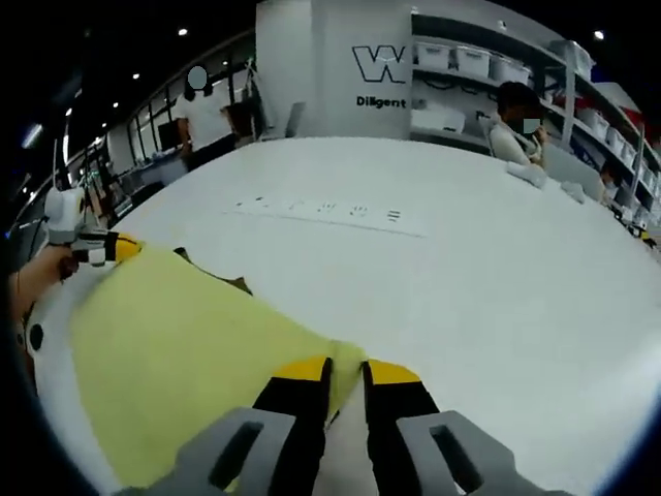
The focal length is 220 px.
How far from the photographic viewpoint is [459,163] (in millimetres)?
465

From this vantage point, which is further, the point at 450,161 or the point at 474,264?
the point at 450,161

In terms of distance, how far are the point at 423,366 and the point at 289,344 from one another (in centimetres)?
8.6

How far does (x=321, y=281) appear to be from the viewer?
0.587ft

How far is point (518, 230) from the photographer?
22.9 cm

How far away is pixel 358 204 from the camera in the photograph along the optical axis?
28.3 centimetres

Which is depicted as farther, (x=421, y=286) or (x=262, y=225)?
(x=262, y=225)

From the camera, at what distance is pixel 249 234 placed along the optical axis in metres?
0.241

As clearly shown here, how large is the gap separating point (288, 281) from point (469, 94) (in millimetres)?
2493

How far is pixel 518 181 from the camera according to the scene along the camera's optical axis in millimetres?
410

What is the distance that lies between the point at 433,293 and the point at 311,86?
2.326 meters

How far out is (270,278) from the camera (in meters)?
0.184

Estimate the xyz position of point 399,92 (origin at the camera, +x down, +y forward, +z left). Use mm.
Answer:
(-1705, 1699, -579)

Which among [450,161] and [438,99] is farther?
[438,99]

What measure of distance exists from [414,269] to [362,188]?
0.607 ft

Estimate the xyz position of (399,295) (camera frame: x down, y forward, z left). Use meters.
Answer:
(0.028, 0.164, -0.044)

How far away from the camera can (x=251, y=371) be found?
112mm

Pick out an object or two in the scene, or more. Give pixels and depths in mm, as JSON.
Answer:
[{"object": "printed strip", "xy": [325, 210], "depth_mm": 273}]
